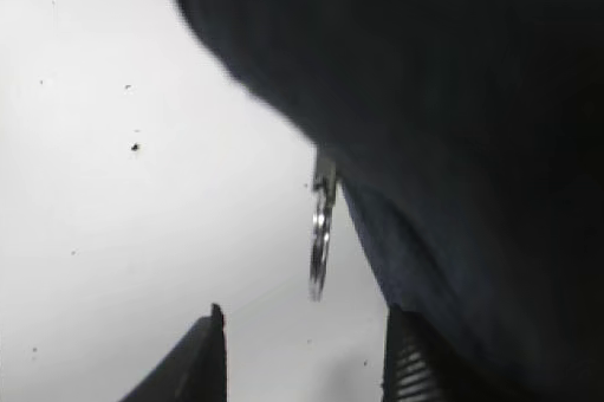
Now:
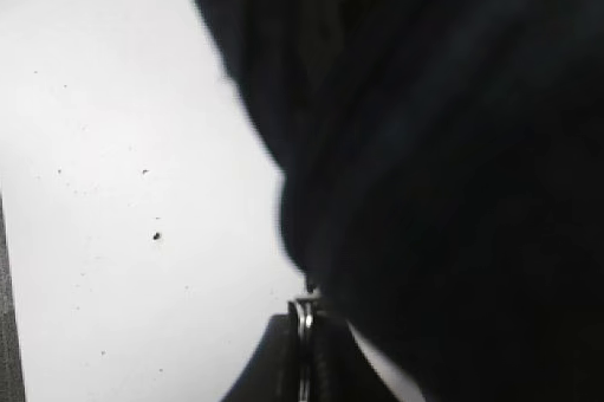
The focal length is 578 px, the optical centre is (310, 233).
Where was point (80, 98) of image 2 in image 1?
[67, 15]
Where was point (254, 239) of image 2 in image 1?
[232, 155]
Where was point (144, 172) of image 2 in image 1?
[127, 87]
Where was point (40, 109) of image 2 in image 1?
[25, 23]
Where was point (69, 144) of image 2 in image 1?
[51, 57]
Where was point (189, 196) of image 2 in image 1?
[170, 112]
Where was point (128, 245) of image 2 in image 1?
[105, 155]
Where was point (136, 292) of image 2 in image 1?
[110, 199]
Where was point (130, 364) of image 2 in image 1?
[100, 265]
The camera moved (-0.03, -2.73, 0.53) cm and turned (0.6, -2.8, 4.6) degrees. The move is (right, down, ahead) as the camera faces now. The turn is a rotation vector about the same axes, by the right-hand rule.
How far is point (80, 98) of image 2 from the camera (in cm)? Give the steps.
Match in image 1: (67, 15)
Lens distortion: small
Without the rotation = (67, 15) rotated by (-0.6, 2.8, -4.6) degrees = (84, 45)
Disparity in y = 45 - 98 = -53 px
Pixels from centre = 45 - 233 = -188 px
Depth = (focal length * move down - pixels from centre * move ahead) / disparity = (578 * (-2.73) - (-188) * 0.53) / (-53) = (-1577.94 - (-99.64)) / (-53) = -1478.3 / (-53) = 27.9 cm
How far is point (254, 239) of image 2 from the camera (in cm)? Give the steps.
Match in image 1: (232, 155)
Lens distortion: small
Without the rotation = (232, 155) rotated by (-0.6, 2.8, -4.6) degrees = (255, 167)
Disparity in y = 167 - 239 = -72 px
Pixels from centre = 167 - 233 = -66 px
Depth = (focal length * move down - pixels from centre * move ahead) / disparity = (578 * (-2.73) - (-66) * 0.53) / (-72) = (-1577.94 - (-34.98)) / (-72) = -1542.96 / (-72) = 21.4 cm
